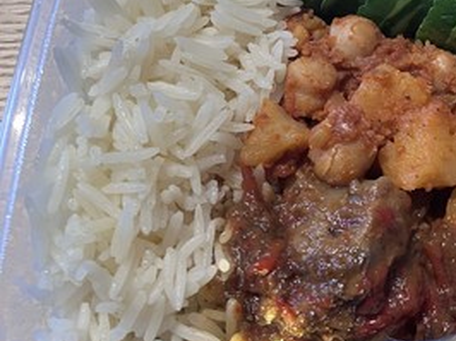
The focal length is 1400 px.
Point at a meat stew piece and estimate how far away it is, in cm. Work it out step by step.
Position in the image: (323, 263)
Edges: (227, 290), (412, 237)
Span in the image = √((412 - 227)² + (290 - 237)²) = 192 px
Actual span ≈ 4.9 cm
Distance = focal length × actual span / span in the image = 1400 × 4.9 / 192 = 35.7 cm
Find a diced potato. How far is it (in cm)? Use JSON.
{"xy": [431, 149], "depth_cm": 37.0}
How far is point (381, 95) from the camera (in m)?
0.382
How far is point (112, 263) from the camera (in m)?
0.358
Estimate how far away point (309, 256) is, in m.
0.360
